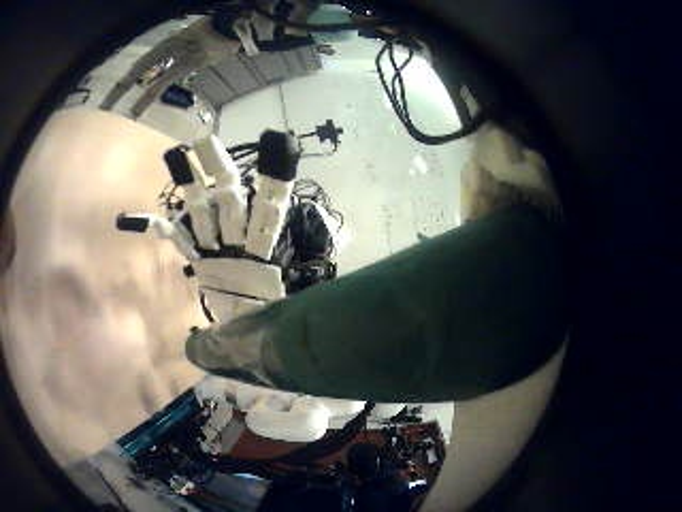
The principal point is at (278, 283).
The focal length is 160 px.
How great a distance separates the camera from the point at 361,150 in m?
0.76

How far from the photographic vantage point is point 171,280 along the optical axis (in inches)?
12.98

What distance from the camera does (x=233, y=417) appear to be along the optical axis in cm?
145.2

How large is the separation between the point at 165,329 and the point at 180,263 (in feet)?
0.53

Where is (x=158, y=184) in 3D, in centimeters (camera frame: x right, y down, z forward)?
(-28.7, -23.7, 28.1)

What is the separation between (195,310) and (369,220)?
3.287 ft

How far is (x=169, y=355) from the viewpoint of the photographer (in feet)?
0.99

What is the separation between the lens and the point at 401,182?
2.348 feet

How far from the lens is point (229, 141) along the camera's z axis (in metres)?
1.14

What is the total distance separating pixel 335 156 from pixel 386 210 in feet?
1.56

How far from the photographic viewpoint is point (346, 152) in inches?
31.54

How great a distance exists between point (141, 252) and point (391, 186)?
47.35 inches

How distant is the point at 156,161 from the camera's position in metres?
0.26

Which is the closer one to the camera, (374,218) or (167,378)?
(167,378)

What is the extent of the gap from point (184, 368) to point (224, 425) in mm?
1668

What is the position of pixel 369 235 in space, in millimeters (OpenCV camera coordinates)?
(546, -293, 868)

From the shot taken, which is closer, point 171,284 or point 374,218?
point 171,284

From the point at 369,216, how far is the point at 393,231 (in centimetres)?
17.0

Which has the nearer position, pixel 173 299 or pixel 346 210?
pixel 173 299

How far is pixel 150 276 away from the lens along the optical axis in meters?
0.28

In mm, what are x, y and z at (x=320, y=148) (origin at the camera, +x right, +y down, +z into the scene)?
(272, -897, 834)
